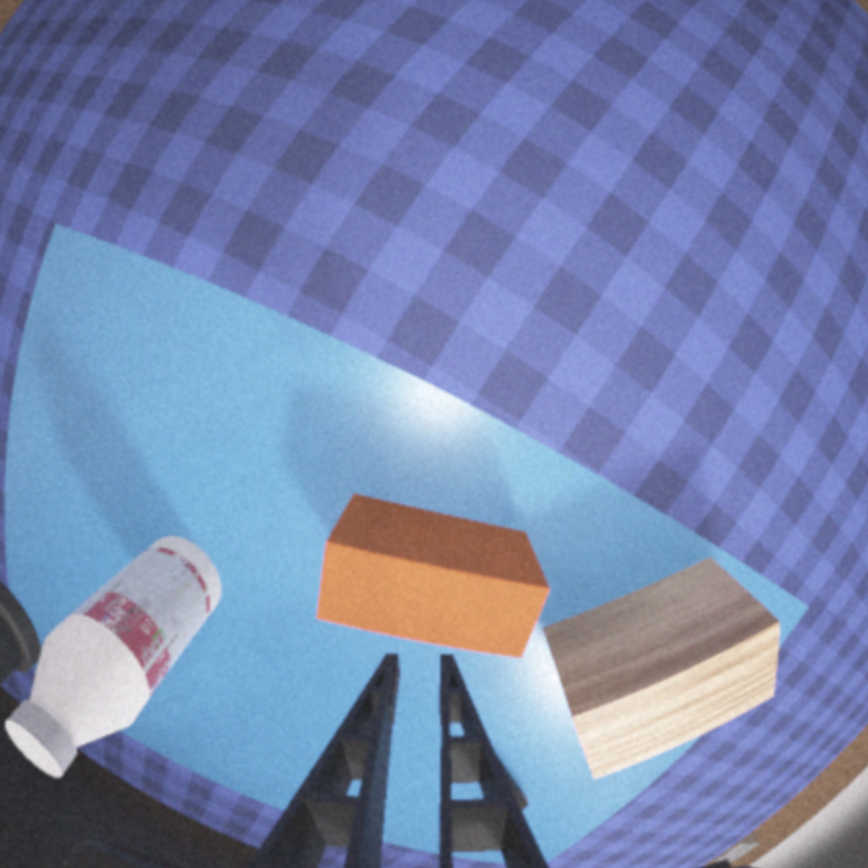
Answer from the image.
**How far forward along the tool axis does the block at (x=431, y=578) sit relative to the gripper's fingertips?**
Close to 4.4 cm.

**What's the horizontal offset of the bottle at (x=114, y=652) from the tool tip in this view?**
Estimate: 13.0 cm to the left.

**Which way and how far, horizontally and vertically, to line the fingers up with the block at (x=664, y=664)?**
The offset is 10.9 cm to the right and 4.5 cm down.

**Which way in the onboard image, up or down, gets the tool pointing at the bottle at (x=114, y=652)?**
Down, in the camera frame.

